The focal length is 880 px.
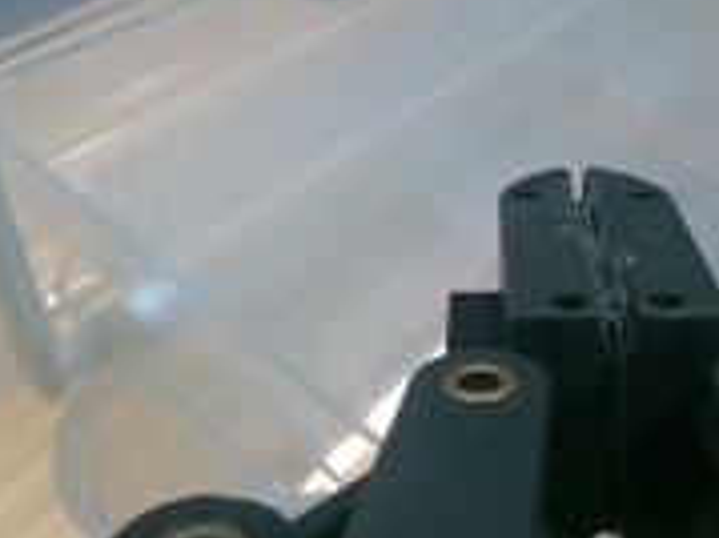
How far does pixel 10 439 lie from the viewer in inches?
13.74

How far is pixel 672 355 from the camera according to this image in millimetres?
83

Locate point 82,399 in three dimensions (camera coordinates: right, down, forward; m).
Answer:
(-0.103, 0.050, 0.357)

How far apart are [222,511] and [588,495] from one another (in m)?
0.039

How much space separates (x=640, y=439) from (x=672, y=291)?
16 mm

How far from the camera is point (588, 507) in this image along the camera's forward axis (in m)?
0.087

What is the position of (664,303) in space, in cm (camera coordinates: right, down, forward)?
(3.1, 0.4, 8.6)

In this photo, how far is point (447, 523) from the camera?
0.061 metres

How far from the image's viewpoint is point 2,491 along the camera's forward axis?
33.3 centimetres

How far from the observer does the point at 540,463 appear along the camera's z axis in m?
0.066

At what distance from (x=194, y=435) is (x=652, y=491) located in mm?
270

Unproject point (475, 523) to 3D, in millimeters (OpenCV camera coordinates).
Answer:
(8, 18, 60)

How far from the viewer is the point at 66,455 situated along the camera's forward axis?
1.118 feet

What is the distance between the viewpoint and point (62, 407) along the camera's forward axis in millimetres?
355

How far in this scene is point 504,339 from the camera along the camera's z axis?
9.1 cm
